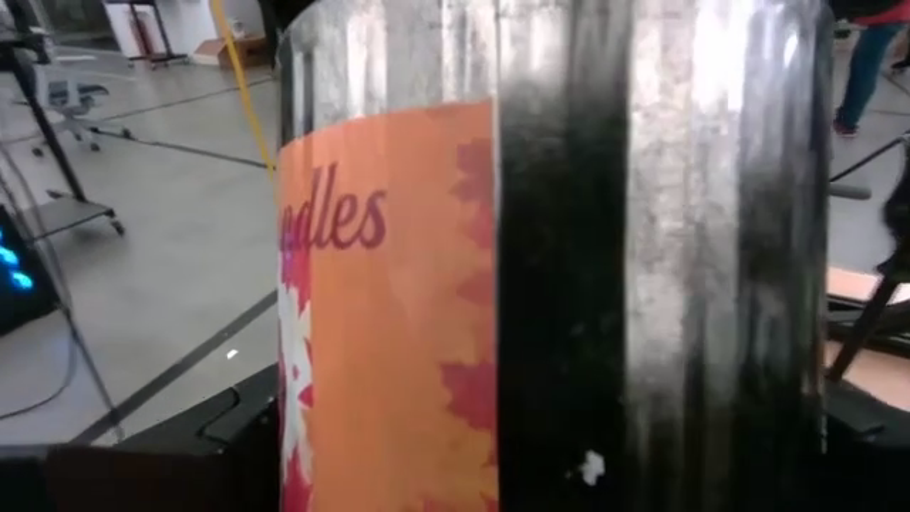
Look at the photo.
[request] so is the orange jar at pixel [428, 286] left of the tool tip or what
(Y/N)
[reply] Y
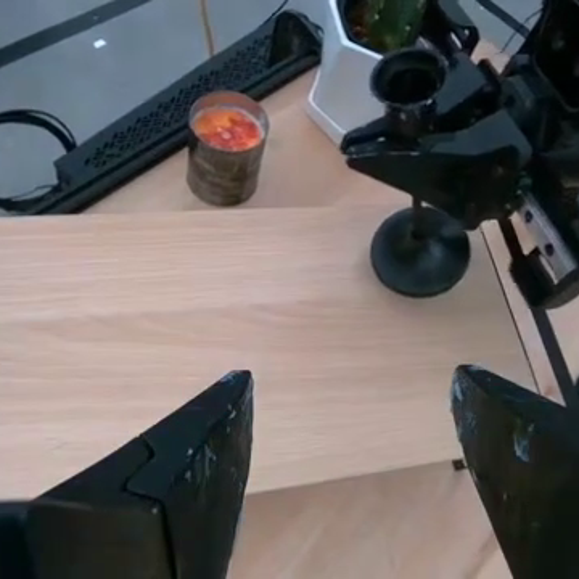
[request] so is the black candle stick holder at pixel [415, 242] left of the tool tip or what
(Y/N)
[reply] N
